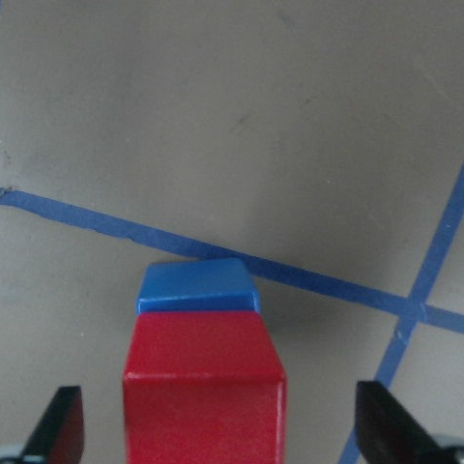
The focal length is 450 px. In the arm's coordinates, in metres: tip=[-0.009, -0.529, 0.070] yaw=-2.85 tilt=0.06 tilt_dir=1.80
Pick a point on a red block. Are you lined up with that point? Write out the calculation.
Red block: at (205, 386)
Where the gripper would land: (216, 396)
Offset right in the picture ≈ -0.006 m
Offset up in the picture ≈ 0.016 m
Picture right, in the arm's axes = (cos(yaw), sin(yaw)) = (cos(-2.85), sin(-2.85)) = (-0.958, -0.287)
Picture up, in the arm's axes = (-sin(yaw), cos(yaw)) = (0.287, -0.958)
Move = offset right · picture right + offset up · picture up = -0.006 · (-0.958, -0.287) + 0.016 · (0.287, -0.958) = (0.010, -0.014) m
Goal = tip + move = (-0.009, -0.529) + (0.010, -0.014) = (0.001, -0.543) m
Length of the move = √(0.010² + (-0.014)²) = 0.017 m
Lined up (within 0.02 m)? 0.017 < 0.02, so yes
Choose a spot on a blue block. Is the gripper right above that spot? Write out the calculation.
Blue block: at (197, 288)
Where the gripper would land: (216, 396)
Offset right in the picture ≈ -0.006 m
Offset up in the picture ≈ 0.031 m
Picture right, in the arm's axes = (cos(yaw), sin(yaw)) = (cos(-2.85), sin(-2.85)) = (-0.958, -0.287)
Picture up, in the arm's axes = (-sin(yaw), cos(yaw)) = (0.287, -0.958)
Move = offset right · picture right + offset up · picture up = -0.006 · (-0.958, -0.287) + 0.031 · (0.287, -0.958) = (0.015, -0.028) m
Goal = tip + move = (-0.009, -0.529) + (0.015, -0.028) = (0.006, -0.557) m
Length of the move = √(0.015² + (-0.028)²) = 0.032 m
Lined up (within 0.02 m)? 0.032 ≥ 0.02, so no
